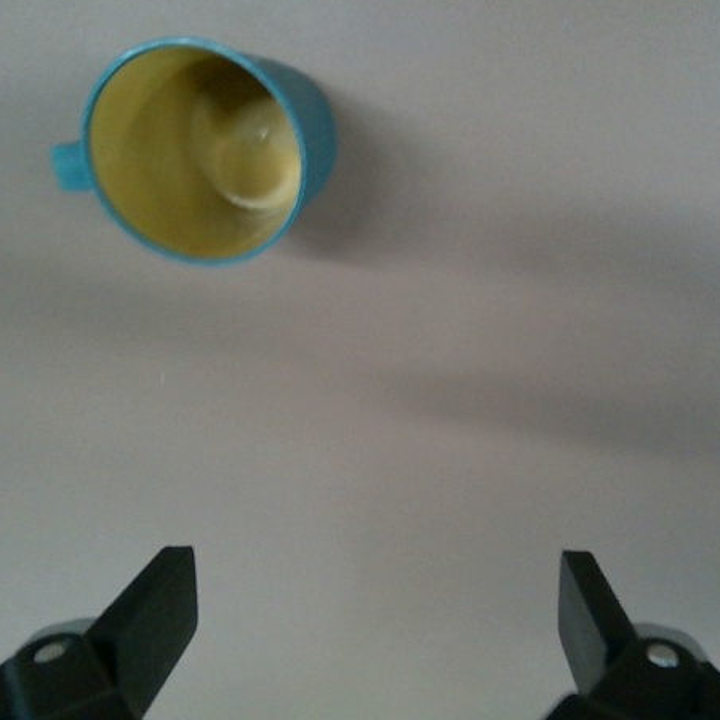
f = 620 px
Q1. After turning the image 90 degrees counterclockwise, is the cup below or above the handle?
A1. above

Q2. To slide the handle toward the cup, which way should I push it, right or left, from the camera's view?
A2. right

